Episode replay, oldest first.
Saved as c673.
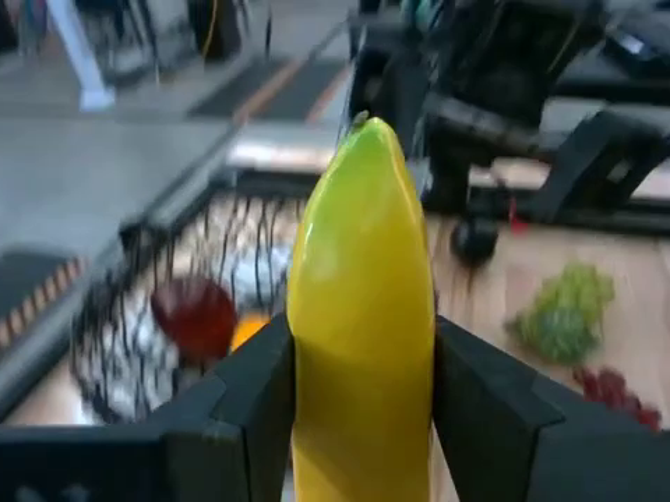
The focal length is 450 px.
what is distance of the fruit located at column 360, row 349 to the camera The depth is 0.085 m.
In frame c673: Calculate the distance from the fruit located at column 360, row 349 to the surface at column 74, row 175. Best guess: 3.043 m.
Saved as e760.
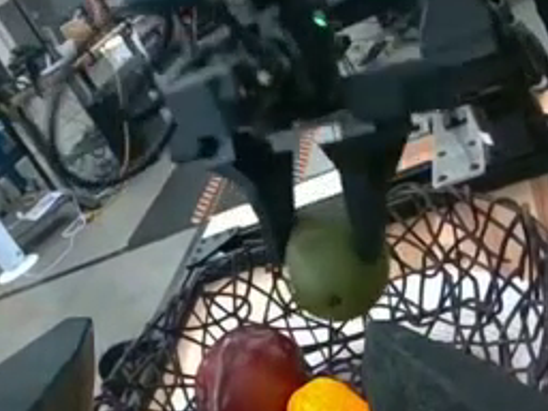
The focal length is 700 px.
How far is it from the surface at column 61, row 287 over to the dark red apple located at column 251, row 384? Best guess: 3.175 m.
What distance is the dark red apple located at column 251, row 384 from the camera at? It's 0.473 m away.
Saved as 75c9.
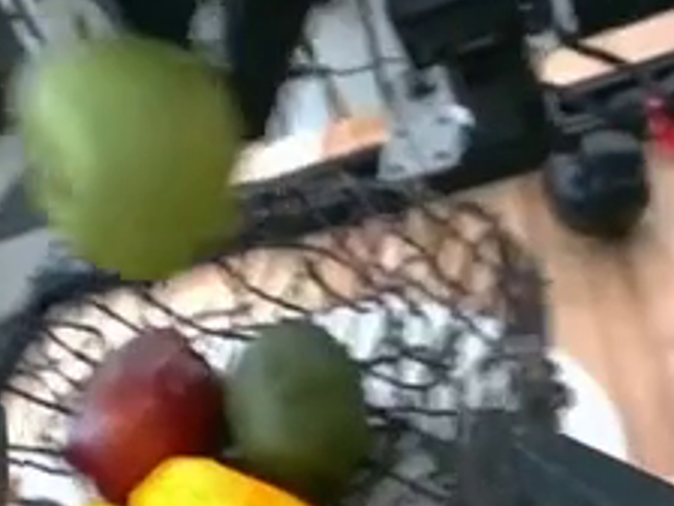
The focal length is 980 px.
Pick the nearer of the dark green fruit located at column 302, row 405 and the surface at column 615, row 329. Pretty sure it's the dark green fruit located at column 302, row 405.
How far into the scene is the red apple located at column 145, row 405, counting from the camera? 0.447 m, roughly.
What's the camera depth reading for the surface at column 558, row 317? 0.513 m or so.
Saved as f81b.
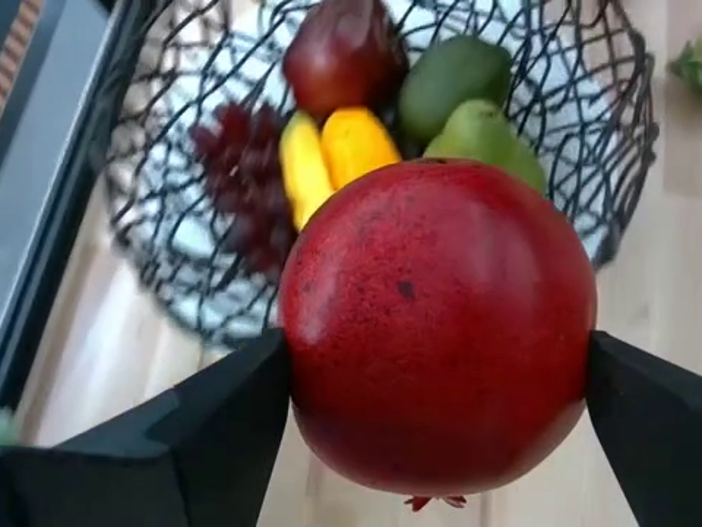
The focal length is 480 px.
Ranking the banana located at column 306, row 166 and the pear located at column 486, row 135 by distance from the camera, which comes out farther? The banana is deeper.
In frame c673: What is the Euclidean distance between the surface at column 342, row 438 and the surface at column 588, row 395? Around 0.365 m.
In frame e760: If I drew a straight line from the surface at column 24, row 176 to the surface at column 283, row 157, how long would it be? About 4.308 m.
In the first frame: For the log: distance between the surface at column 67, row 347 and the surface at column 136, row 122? It comes to 3.127 m.
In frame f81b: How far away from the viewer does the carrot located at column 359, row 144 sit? Close to 0.299 m.
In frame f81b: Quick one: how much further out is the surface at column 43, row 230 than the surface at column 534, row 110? Estimated 0.059 m.
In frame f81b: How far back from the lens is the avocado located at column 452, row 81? About 0.292 m from the camera.
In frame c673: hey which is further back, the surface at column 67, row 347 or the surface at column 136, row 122 My answer is the surface at column 136, row 122.
